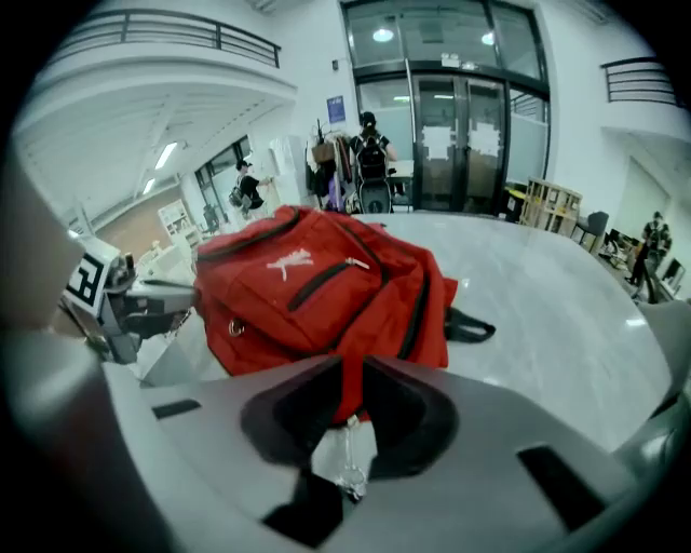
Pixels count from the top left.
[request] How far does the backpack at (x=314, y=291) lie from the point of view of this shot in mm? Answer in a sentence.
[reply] The depth at the backpack at (x=314, y=291) is 202 millimeters.
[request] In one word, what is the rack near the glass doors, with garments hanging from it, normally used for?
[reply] Hanging
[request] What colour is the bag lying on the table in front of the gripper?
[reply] The bag on the table is red.
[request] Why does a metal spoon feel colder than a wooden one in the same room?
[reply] Metal conducts heat away from your hand faster than wood does, so it feels colder even at the same temperature.
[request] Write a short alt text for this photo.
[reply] A wrist-camera view of a gripper reaching towards a bag on a pale table, with people standing in a bright indoor space behind it.
